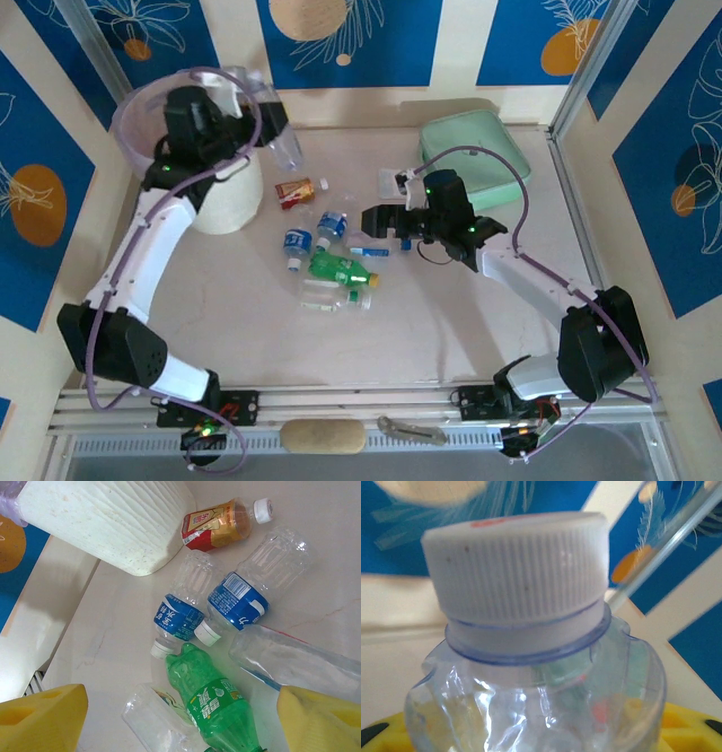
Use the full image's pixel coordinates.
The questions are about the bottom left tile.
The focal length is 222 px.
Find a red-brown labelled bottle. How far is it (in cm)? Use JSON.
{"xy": [223, 523], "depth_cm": 30.4}
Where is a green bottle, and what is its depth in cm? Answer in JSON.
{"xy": [214, 701], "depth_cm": 22.3}
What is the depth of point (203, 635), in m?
0.274
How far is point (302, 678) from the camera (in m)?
0.190
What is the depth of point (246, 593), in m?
0.238
